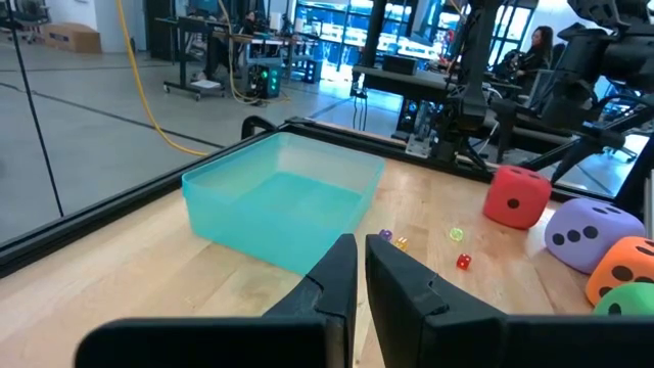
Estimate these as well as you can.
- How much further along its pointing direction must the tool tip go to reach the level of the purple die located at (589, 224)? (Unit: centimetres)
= 28.5
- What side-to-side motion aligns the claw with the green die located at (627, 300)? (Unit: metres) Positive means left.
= -0.245
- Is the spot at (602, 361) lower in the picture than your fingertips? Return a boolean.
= true
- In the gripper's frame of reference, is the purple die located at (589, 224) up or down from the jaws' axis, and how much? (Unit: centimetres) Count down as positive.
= 13.2
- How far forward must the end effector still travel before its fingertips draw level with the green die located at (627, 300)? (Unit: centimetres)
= 13.6
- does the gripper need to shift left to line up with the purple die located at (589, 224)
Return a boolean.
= false
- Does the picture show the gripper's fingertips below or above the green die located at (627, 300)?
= above
